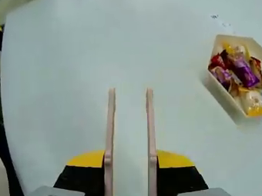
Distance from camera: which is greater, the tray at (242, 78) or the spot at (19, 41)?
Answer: spot at (19, 41)
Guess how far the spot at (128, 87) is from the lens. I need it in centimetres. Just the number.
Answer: 29.1
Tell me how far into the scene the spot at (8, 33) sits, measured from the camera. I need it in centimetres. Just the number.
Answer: 39.2
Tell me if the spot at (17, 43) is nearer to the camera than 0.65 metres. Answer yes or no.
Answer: Yes.
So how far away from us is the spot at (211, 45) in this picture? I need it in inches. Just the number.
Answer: 13.0
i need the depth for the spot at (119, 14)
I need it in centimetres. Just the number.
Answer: 38.8
